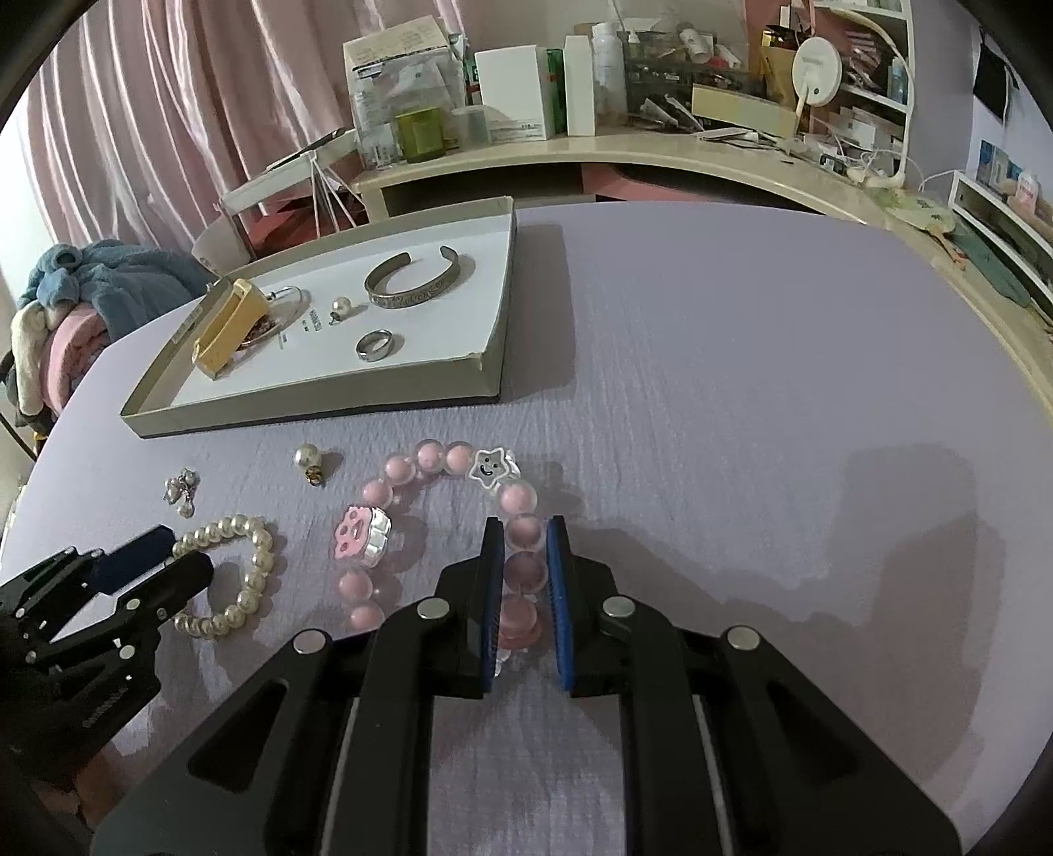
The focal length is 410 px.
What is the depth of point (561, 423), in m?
0.165
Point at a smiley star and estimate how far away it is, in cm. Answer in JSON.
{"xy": [491, 467], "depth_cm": 14.8}
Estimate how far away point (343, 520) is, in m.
0.139
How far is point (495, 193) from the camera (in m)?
0.630
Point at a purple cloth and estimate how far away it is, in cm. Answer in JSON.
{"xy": [757, 369], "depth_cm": 16.8}
